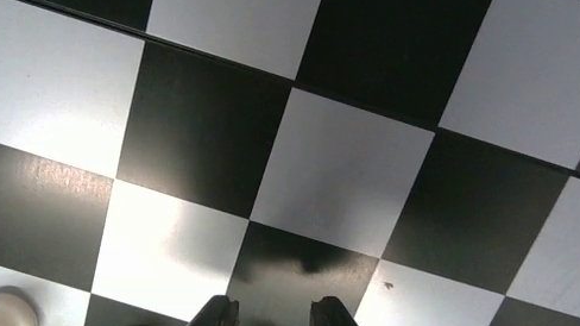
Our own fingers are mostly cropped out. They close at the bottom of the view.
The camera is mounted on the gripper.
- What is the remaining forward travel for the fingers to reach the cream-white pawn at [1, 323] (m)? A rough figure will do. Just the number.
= 0.01
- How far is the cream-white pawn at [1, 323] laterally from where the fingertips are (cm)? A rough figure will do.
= left 7
